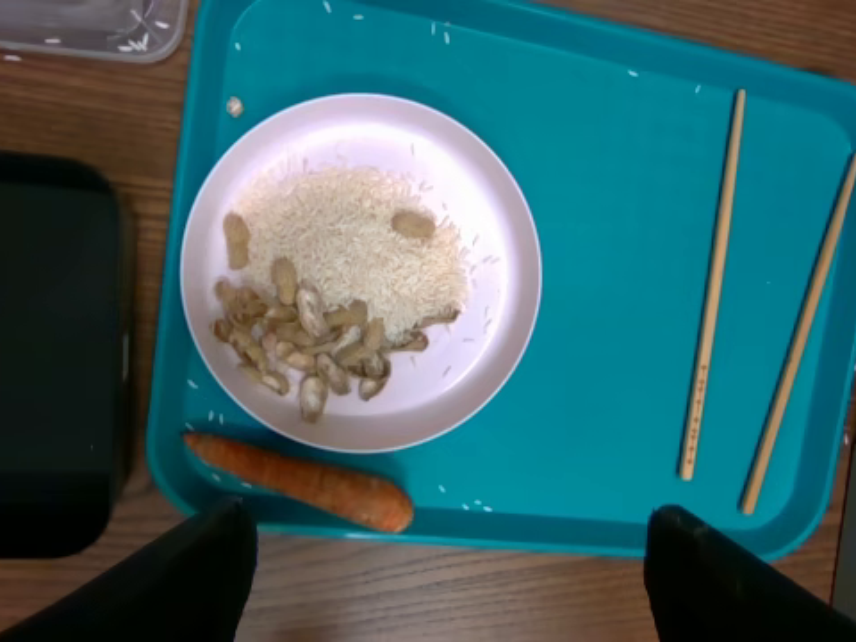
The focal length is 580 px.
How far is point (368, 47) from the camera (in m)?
0.309
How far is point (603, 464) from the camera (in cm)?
35.6
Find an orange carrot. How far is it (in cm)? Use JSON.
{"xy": [362, 498], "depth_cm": 30.3}
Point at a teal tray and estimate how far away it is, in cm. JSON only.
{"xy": [596, 98], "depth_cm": 33.5}
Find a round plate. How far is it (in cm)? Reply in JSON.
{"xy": [353, 131], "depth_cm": 30.4}
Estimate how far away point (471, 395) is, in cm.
32.5
